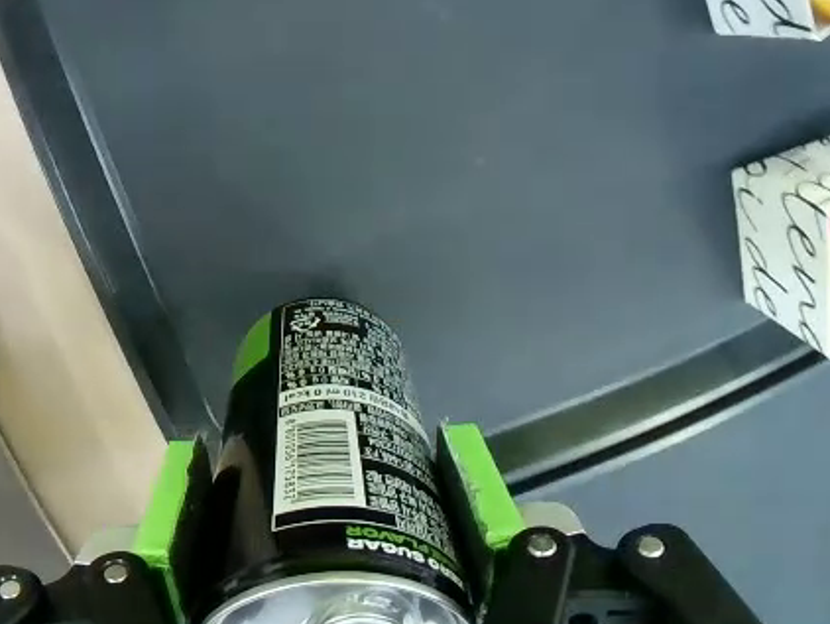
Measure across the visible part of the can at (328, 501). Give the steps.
Actual size ~ 4.1 cm
Edges: (207, 507), (437, 496)
Size in pixels = sqrt((437 - 207)**2 + (507 - 496)**2) = 230 px
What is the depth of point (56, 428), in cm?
23.7
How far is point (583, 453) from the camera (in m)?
0.252
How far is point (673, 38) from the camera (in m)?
0.202
